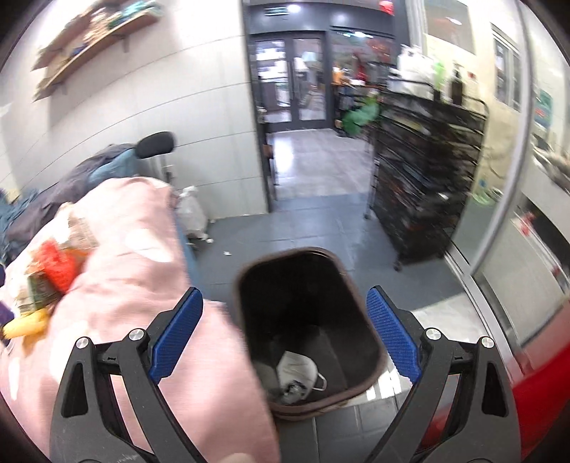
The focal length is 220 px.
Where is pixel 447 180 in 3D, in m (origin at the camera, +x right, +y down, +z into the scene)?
(0.688, -0.213, 0.731)

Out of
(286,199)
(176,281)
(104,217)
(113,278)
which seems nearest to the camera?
(113,278)

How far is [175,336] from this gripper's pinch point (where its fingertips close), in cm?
7.2

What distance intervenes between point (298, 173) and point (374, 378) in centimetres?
234.9

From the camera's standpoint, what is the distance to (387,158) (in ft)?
3.431

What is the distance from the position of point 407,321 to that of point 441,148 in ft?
2.871

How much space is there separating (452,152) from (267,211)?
120.9 centimetres

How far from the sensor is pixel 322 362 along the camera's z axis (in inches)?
20.65

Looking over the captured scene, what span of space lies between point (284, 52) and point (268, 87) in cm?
81.9

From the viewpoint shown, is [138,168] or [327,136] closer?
[138,168]

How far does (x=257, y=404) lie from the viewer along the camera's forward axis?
150 millimetres

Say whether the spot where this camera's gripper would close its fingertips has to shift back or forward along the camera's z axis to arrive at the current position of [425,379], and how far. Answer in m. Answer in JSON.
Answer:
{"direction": "back", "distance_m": 0.084}

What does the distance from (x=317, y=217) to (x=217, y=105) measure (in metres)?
0.954

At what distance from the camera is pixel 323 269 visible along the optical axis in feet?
1.483

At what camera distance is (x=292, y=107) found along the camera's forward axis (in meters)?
3.863

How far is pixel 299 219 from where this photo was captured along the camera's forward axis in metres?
1.466

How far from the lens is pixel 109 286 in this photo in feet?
0.518

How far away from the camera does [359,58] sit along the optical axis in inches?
123.83

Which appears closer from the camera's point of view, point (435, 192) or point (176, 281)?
point (176, 281)

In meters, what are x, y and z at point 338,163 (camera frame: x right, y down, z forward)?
(0.643, -0.828, 2.569)

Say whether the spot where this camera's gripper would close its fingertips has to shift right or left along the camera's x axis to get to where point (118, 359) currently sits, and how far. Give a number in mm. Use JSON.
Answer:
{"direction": "left", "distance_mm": 60}

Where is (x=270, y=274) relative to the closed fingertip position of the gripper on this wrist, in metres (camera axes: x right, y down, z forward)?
(-0.035, 0.055, 0.329)

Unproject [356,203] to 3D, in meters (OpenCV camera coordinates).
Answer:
(0.517, -0.201, 1.558)

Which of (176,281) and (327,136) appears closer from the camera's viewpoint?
(176,281)

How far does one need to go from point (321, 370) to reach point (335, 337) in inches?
4.50

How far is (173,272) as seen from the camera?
9.95 inches

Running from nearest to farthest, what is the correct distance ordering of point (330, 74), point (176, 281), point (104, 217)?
1. point (176, 281)
2. point (104, 217)
3. point (330, 74)
